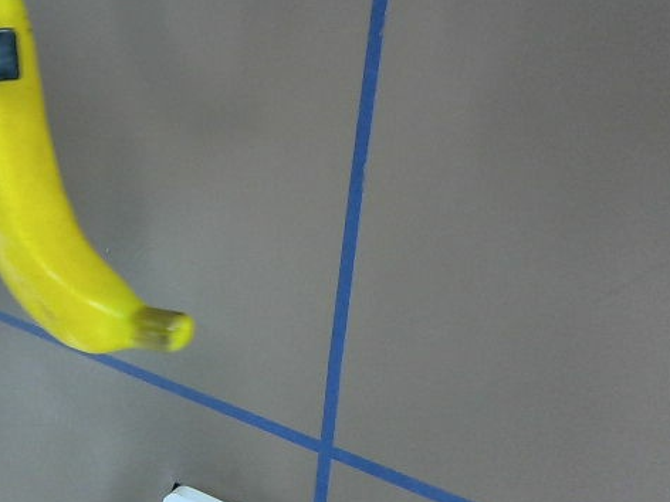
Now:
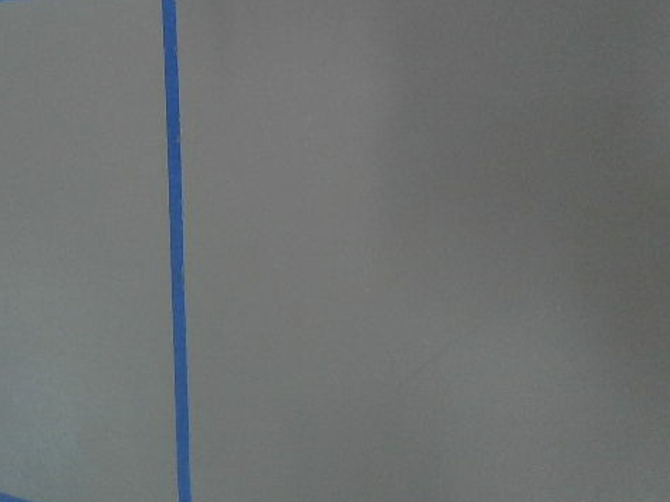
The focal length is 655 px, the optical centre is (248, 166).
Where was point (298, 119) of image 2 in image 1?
[527, 18]
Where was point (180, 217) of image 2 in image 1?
[374, 113]
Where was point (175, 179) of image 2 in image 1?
[374, 73]
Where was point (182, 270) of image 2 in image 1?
[368, 167]
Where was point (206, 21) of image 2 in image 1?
out of view
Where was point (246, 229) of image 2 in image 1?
[447, 130]
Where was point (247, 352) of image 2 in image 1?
[428, 256]
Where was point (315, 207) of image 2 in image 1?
[532, 112]
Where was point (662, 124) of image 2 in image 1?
out of view
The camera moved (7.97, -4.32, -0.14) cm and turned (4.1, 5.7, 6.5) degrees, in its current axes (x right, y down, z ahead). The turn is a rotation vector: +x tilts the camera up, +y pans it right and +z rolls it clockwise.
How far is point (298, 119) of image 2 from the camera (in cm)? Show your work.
In image 1: (527, 18)
Lens distortion: small
With the camera's turn undone = (527, 18) rotated by (-4.1, -5.7, -6.5) degrees = (435, 45)
Disparity in x = 435 - 298 = 137 px
Pixels from centre = 435 - 248 = 187 px
Depth = (focal length * move right - pixels from centre * move ahead) / disparity = (655 * 7.97 - 187 * (-0.14)) / 137 = (5220.35 - (-26.18)) / 137 = 5246.53 / 137 = 38.3 cm
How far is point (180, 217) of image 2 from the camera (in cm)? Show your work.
In image 1: (374, 113)
Lens distortion: small
With the camera's turn undone = (374, 113) rotated by (-4.1, -5.7, -6.5) degrees = (303, 150)
Disparity in x = 303 - 180 = 123 px
Pixels from centre = 303 - 248 = 55 px
Depth = (focal length * move right - pixels from centre * move ahead) / disparity = (655 * 7.97 - 55 * (-0.14)) / 123 = (5220.35 - (-7.7)) / 123 = 5228.05 / 123 = 42.5 cm
